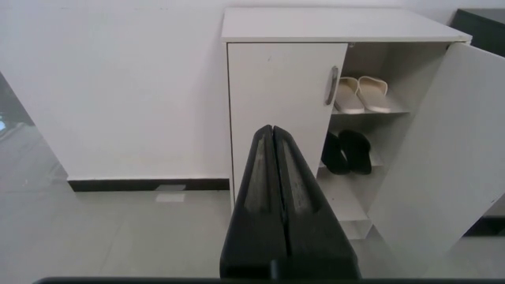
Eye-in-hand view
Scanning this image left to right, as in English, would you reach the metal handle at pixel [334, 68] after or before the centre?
After

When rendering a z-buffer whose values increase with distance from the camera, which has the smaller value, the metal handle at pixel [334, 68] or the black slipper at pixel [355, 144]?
The metal handle

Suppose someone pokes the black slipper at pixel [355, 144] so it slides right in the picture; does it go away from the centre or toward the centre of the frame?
Away from the centre

